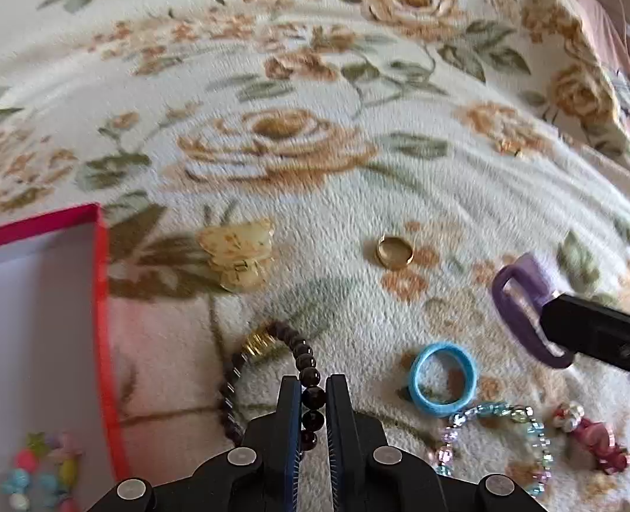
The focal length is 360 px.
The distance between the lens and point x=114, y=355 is 15.8 centimetres.
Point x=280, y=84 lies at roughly 33.9 centimetres from the camera.
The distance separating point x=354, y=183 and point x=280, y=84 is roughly 16.8 centimetres.
